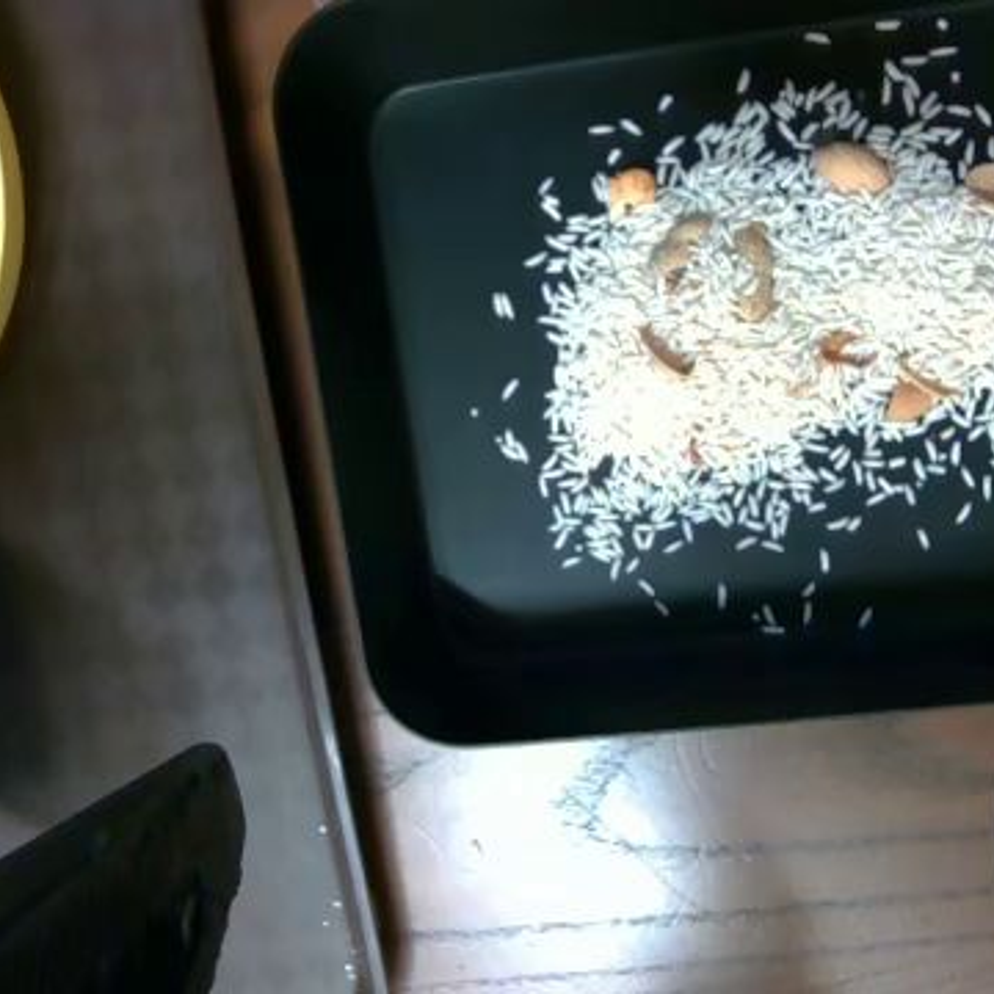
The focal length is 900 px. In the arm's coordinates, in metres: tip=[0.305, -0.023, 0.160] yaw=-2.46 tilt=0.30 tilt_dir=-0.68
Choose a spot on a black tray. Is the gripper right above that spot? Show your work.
Black tray: pixel (440, 98)
Going straight down, the gripper lands at: (641, 536)
Error right in the picture ≈ -0.057 m
Error up in the picture ≈ 0.122 m
Picture right, in the arm's axes = (cos(yaw), sin(yaw)) = (cos(-2.46), sin(-2.46)) = (-0.777, -0.630)
Picture up, in the arm's axes = (-sin(yaw), cos(yaw)) = (0.630, -0.777)
Move = error right · picture right + error up · picture up = -0.057 · (-0.777, -0.630) + 0.122 · (0.630, -0.777) = (0.121, -0.059) m
Goal = tip + move = (0.305, -0.023) + (0.121, -0.059) = (0.426, -0.082) m
Distance to move = √(0.121² + (-0.059)²) = 0.135 m
Lined up (within 0.02 m)? 0.135 ≥ 0.02, so no
